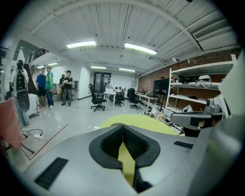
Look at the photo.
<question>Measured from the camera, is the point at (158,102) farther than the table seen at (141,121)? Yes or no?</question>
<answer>yes</answer>
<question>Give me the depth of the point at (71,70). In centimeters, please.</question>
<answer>333.2 cm</answer>
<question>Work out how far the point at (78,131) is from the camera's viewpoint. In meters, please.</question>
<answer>1.102 m</answer>
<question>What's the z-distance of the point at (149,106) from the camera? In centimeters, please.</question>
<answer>396.5 cm</answer>
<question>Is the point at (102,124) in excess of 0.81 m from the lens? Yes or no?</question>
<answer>no</answer>
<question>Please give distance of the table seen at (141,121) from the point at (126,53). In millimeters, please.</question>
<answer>3101 mm</answer>
